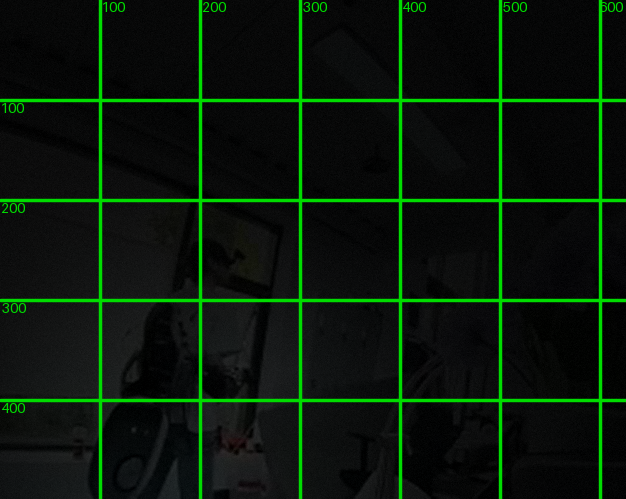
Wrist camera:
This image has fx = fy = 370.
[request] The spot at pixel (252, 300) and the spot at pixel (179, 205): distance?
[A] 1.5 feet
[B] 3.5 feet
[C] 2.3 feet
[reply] B
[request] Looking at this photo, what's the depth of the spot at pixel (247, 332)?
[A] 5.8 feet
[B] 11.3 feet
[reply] B
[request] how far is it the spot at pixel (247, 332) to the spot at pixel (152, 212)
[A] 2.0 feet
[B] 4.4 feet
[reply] B
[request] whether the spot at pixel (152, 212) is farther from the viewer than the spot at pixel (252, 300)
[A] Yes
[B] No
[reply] B
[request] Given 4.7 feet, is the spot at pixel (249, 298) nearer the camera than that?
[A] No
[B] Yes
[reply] A
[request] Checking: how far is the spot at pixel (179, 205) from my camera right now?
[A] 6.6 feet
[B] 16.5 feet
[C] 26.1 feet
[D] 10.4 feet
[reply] D
